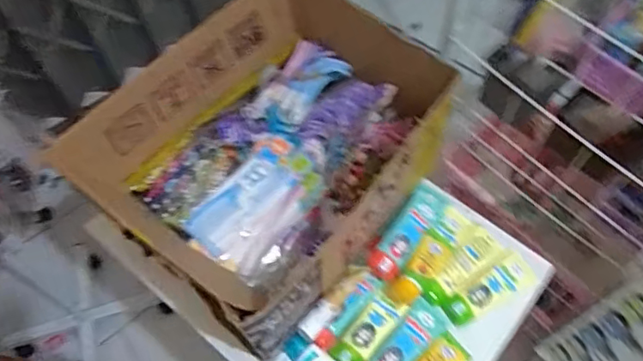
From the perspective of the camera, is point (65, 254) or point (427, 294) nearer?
point (427, 294)

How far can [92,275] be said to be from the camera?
1.486 meters

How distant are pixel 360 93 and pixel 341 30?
0.096 m

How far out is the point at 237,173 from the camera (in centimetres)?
78.4

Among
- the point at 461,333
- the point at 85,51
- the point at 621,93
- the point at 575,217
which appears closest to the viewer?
the point at 621,93

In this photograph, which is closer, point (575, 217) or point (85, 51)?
point (575, 217)

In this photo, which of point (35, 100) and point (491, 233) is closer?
point (491, 233)

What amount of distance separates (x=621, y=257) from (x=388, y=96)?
0.499m

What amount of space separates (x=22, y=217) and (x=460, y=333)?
1.205 meters

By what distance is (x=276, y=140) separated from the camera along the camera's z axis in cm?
81.2

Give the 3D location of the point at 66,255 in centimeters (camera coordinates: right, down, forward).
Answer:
(-67.0, 19.8, 150.9)

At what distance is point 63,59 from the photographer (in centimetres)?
147.6

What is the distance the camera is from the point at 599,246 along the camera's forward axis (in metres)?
0.929

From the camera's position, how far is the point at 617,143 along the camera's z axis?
0.910 meters

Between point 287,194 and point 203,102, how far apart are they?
0.180 metres

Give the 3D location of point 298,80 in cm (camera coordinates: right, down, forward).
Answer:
(-3.5, -15.6, 84.9)

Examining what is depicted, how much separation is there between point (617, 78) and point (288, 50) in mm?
463

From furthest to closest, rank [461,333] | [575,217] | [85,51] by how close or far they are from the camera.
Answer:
1. [85,51]
2. [575,217]
3. [461,333]

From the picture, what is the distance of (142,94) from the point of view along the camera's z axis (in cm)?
70.2

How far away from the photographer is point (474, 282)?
2.591 ft

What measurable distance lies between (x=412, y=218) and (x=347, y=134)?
158mm

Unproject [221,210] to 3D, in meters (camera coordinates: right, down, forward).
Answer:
(-0.134, 0.040, 0.755)

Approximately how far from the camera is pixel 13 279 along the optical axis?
54.84 inches
